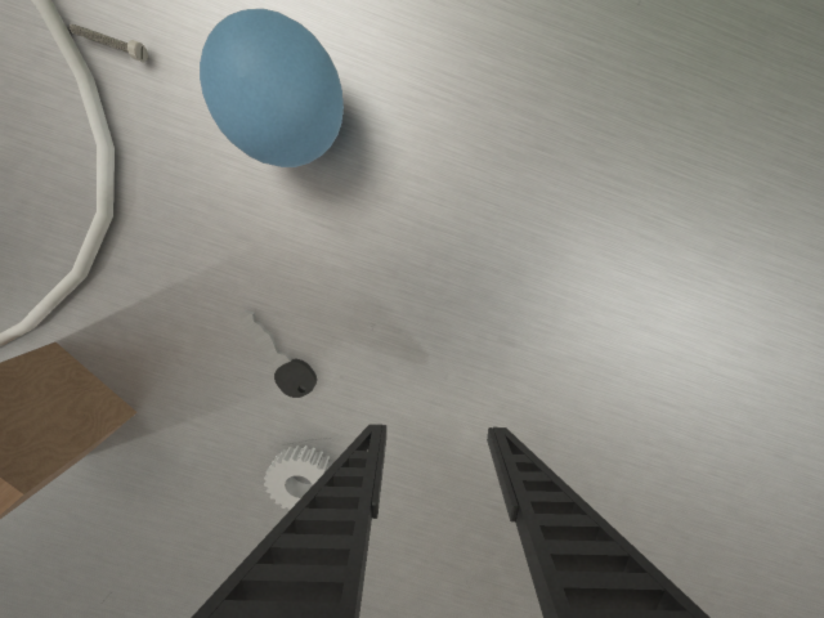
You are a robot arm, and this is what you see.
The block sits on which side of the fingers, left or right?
left
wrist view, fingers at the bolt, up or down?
up
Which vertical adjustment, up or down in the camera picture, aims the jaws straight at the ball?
up
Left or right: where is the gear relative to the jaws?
left
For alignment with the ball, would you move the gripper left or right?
left
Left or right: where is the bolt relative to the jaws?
left
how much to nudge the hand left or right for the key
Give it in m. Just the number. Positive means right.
-0.07
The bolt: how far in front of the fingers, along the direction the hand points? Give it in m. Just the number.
0.04
